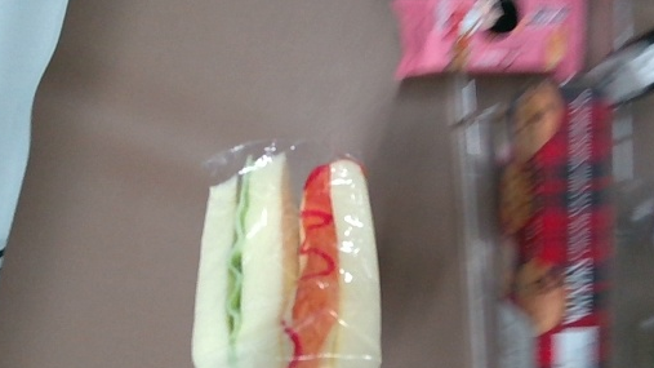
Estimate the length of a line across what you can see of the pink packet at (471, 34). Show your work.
Physical size: about 12.0 cm
Edges: (401, 37), (584, 30)
Size in pixels = sqrt((584 - 401)^2 + (37 - 30)^2) = 183 px
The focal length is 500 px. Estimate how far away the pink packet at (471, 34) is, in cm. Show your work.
Depth = focal length * physical size / size in pixels = 500 * 12.0 / 183 = 32.8 cm
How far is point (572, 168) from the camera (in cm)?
28.7
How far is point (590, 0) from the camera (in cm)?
37.2
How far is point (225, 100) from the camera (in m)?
0.417
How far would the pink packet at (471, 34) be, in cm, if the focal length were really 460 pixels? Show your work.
Depth = focal length * physical size / size in pixels = 460 * 12.0 / 183 = 30.2 cm
